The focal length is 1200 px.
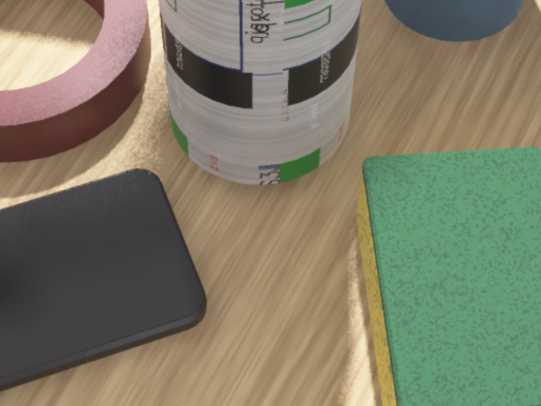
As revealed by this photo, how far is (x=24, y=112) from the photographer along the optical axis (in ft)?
1.46

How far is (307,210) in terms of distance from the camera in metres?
0.45

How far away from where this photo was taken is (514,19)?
0.50m

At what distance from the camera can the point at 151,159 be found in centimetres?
46.4

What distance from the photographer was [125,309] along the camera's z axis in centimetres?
42.0

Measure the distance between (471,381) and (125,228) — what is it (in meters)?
0.14

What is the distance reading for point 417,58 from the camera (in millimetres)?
493

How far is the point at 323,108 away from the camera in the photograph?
0.42 meters

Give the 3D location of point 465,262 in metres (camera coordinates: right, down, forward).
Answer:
(0.064, 0.020, 0.398)

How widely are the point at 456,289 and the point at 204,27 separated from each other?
0.386 ft

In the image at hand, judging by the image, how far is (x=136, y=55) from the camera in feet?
1.52

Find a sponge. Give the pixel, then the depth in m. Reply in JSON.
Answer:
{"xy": [474, 304], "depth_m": 0.389}

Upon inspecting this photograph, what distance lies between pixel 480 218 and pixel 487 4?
0.356 ft

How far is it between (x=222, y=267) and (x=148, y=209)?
3.5 cm

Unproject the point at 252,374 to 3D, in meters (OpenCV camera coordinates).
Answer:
(-0.006, 0.060, 0.416)
